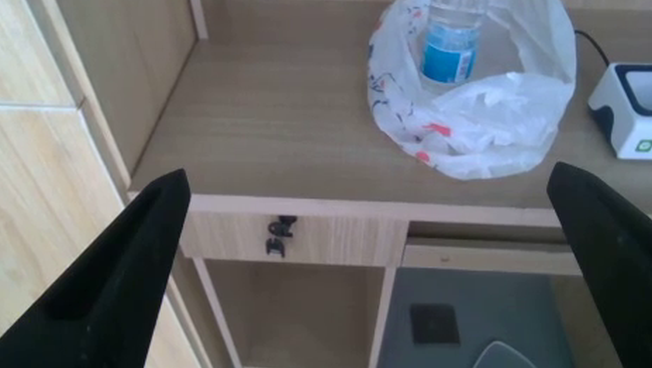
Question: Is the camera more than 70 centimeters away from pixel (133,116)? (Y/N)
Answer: N

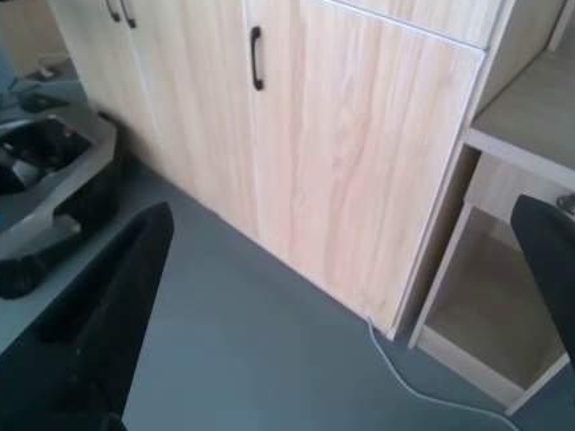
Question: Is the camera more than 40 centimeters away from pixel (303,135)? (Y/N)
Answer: Y

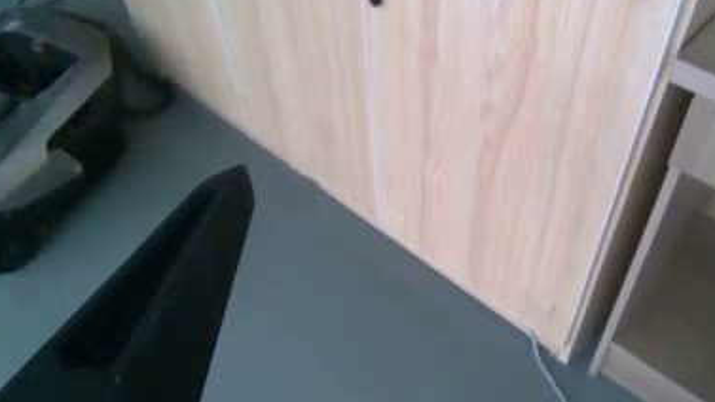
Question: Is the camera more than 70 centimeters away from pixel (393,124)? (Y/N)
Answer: Y

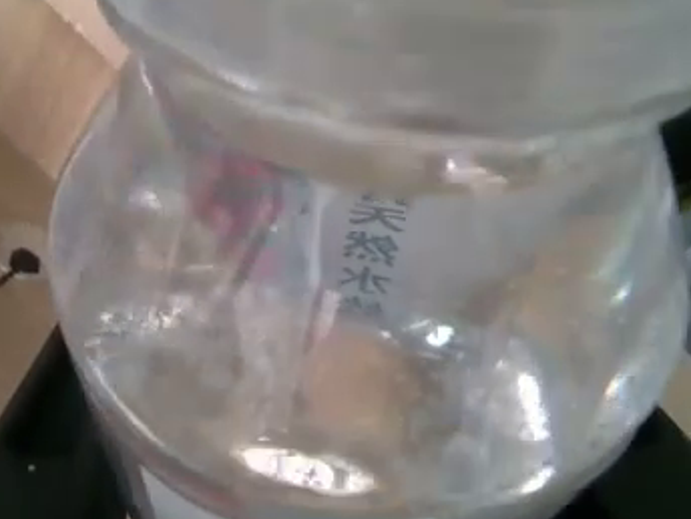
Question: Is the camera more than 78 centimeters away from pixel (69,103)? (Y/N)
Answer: N

